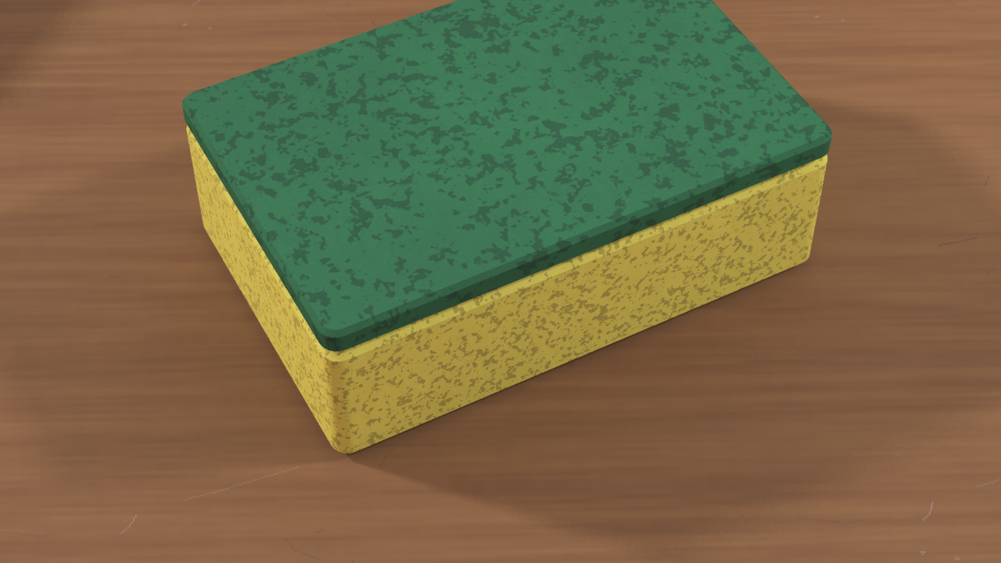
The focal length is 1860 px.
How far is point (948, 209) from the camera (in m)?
0.41
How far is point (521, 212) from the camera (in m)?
0.36
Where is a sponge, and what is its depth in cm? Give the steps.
Pixel: (498, 194)
Edges: (238, 286), (768, 62)
Apparent span = sqrt((768 - 238)^2 + (286 - 62)^2) = 575 px
Physical span ≈ 12.0 cm
Distance from the camera = focal length * physical span / apparent span = 1860 * 12.0 / 575 = 38.8 cm
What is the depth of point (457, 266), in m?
0.35
